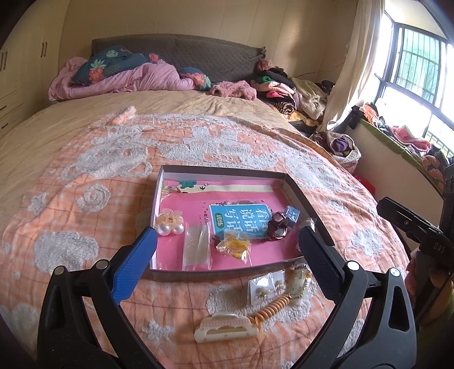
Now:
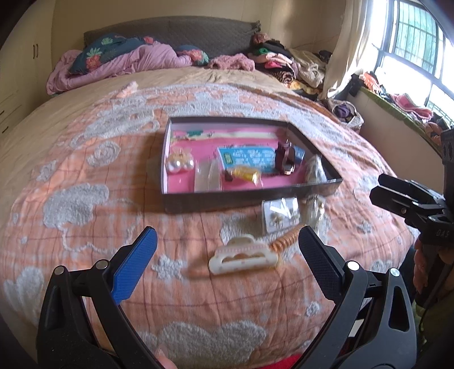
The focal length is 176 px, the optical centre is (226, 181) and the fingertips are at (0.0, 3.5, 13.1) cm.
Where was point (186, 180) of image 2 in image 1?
[175, 245]
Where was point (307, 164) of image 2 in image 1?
[300, 228]
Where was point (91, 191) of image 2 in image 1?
[81, 242]
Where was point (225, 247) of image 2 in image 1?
[210, 321]
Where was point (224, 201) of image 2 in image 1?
[212, 276]
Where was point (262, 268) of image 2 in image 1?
[243, 338]
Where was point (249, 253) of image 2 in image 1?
[232, 326]
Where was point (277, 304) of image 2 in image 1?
[254, 365]
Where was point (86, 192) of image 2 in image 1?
[76, 242]
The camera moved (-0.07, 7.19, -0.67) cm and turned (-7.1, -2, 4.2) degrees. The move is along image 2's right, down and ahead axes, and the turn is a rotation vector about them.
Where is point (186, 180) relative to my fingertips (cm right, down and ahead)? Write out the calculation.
In image 1: (175, 245)
Lens distortion: too large to triangulate
Depth ≈ 26.5 cm
Right of the camera ≈ -6.2 cm
Down from the camera ≈ 0.0 cm
Offset = (right, down, depth) - fingertips = (-6.2, 0.0, 26.5) - (0.0, 3.5, 13.1) = (-6.2, -3.5, 13.4) cm
Between the fingers? no
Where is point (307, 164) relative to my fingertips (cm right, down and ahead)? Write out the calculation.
In image 1: (300, 228)
Lens distortion: too large to triangulate
Depth ≈ 30.6 cm
Right of the camera ≈ 15.4 cm
Down from the camera ≈ -3.2 cm
Offset = (right, down, depth) - fingertips = (15.4, -3.2, 30.6) - (0.0, 3.5, 13.1) = (15.4, -6.7, 17.5) cm
Between the fingers? no
